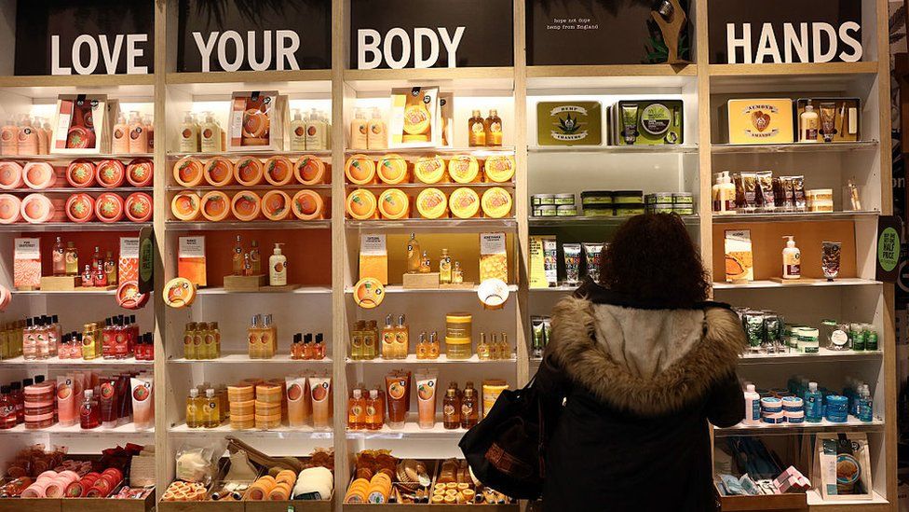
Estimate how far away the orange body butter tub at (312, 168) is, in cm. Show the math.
Endpoints: (294, 170), (327, 170)
Actual size ~ 18.6 cm
Apparent size = 327 - 294 = 33 px
Focal length ~ 670 px
Distance from the camera = focal length * actual size / apparent size = 670 * 18.6 / 33 = 377.6 cm
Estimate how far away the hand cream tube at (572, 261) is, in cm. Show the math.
Endpoints: (571, 243), (571, 284)
Actual size ~ 23.6 cm
Apparent size = 284 - 243 = 41 px
Distance from the camera = focal length * actual size / apparent size = 670 * 23.6 / 41 = 385.7 cm
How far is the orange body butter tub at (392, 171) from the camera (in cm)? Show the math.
Endpoints: (375, 169), (408, 169)
Actual size ~ 18.7 cm
Apparent size = 408 - 375 = 33 px
Distance from the camera = focal length * actual size / apparent size = 670 * 18.7 / 33 = 379.7 cm
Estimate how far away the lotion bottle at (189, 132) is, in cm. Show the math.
Endpoints: (190, 112), (189, 153)
Actual size ~ 23.6 cm
Apparent size = sqrt((190 - 189)**2 + (153 - 112)**2) = 41 px
Distance from the camera = focal length * actual size / apparent size = 670 * 23.6 / 41 = 385.7 cm
